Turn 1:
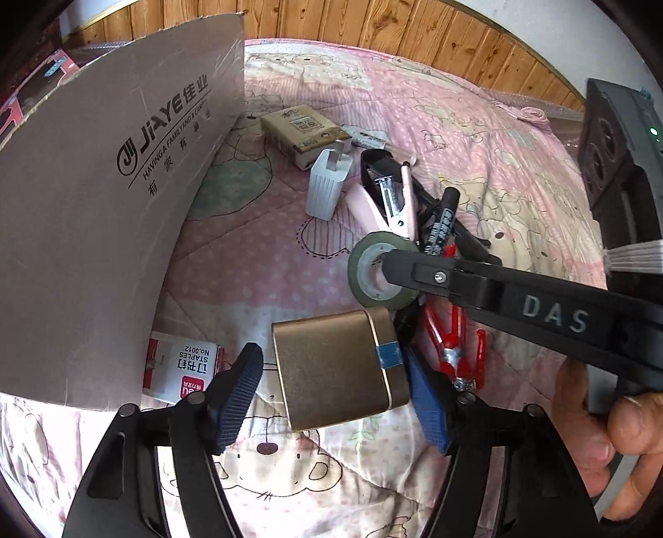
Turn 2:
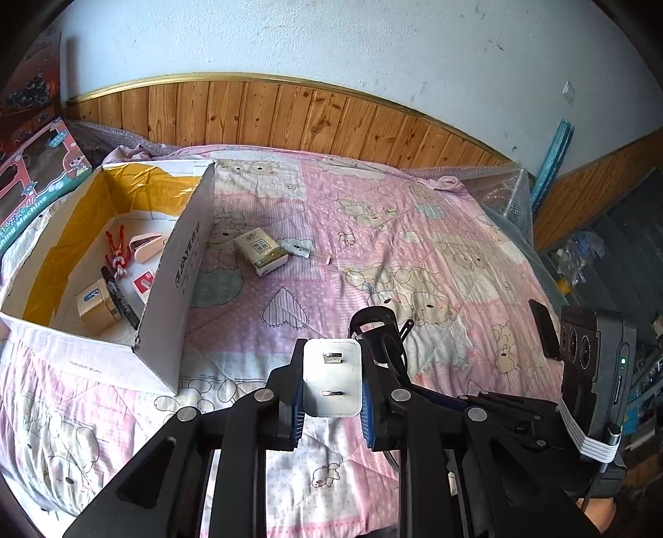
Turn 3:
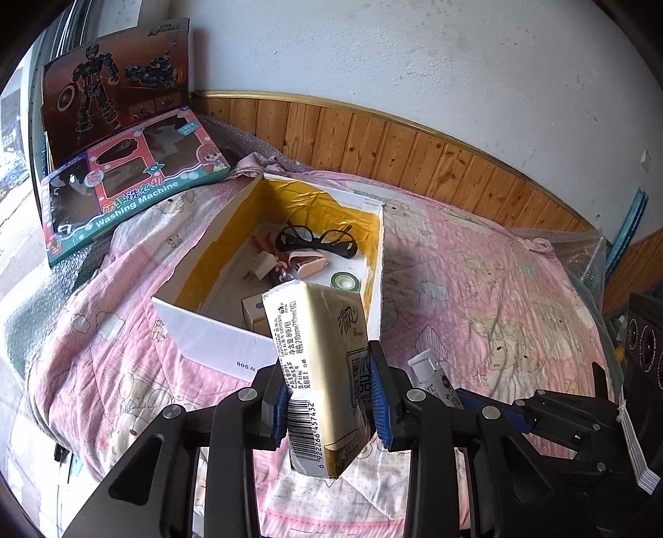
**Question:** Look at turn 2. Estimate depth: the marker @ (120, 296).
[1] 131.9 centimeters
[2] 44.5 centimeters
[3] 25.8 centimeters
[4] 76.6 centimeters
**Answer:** 3

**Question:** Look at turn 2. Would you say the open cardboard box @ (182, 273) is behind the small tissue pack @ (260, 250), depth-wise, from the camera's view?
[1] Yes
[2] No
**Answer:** 2

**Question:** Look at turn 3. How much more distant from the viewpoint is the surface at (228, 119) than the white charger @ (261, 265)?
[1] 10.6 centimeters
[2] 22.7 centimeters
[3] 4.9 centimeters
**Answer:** 2

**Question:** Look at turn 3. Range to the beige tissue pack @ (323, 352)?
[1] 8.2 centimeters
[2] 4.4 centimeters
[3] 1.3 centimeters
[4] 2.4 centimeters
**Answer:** 1

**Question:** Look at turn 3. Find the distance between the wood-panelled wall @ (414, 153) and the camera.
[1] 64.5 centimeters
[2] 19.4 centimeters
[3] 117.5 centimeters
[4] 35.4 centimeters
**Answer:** 1

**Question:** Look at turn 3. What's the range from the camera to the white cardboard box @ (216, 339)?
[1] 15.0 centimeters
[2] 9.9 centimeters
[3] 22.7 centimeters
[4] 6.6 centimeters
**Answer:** 3

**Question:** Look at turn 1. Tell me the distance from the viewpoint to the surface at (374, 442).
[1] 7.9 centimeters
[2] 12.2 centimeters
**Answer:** 2

